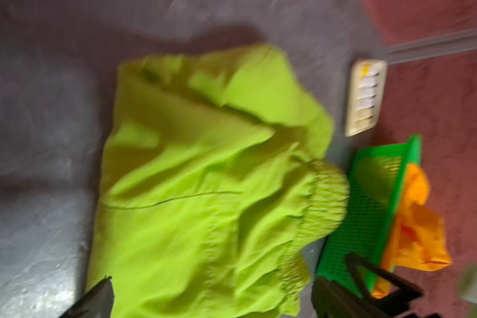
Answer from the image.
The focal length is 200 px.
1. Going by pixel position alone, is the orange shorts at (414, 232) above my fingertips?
Yes.
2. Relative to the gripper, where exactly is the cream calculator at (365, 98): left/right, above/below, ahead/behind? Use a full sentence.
Reaching the cream calculator at (365, 98) means the fingers travel 11.6 inches to the right, 1.4 inches up and 13.2 inches forward.
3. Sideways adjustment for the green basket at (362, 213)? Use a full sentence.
Measured left/right from the fingertips, the green basket at (362, 213) sits 11.7 inches to the right.
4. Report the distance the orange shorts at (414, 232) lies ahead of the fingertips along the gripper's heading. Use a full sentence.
The gripper's remaining advance to be level with the orange shorts at (414, 232) is 7.8 inches.
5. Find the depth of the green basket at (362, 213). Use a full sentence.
The z-distance from the camera to the green basket at (362, 213) is 15.5 inches.
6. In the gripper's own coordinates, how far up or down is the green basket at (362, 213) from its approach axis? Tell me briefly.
Move the gripper 6.0 inches down.
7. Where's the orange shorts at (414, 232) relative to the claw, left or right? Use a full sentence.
To center on the orange shorts at (414, 232), the arm must translate right.
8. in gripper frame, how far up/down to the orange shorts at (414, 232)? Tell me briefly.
It's 5.9 inches down in the gripper's frame.
